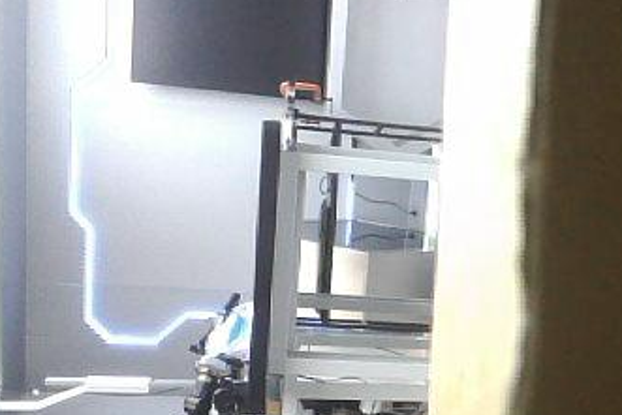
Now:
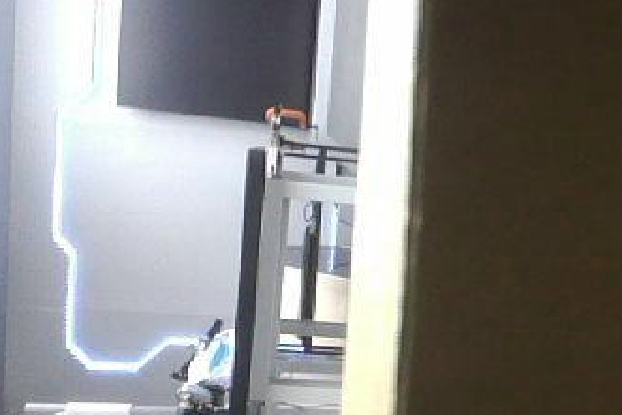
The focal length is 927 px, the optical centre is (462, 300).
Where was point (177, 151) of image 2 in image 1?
[192, 124]
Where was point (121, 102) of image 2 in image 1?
[134, 78]
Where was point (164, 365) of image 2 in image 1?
[182, 338]
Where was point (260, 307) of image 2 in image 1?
[277, 280]
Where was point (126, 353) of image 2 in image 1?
[145, 328]
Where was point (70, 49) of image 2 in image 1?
[83, 22]
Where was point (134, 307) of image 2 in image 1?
[152, 281]
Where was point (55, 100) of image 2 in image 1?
[69, 74]
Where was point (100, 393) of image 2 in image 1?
[119, 367]
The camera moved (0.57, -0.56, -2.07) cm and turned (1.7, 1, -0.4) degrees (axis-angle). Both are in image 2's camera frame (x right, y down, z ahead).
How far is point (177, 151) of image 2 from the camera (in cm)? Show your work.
Match in image 1: (192, 124)
Lens distortion: small
Without the rotation = (192, 124) rotated by (-1.7, -1, 0.4) degrees = (177, 150)
Shift in y = 150 − 151 = -1 px, too small to triangulate
Depth ≈ 418.5 cm
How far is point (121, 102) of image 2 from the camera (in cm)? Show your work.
Match in image 1: (134, 78)
Lens distortion: small
Without the rotation = (134, 78) rotated by (-1.7, -1, 0.4) degrees = (119, 103)
Shift in x = 119 − 121 = -2 px, too small to triangulate
Depth ≈ 406.9 cm
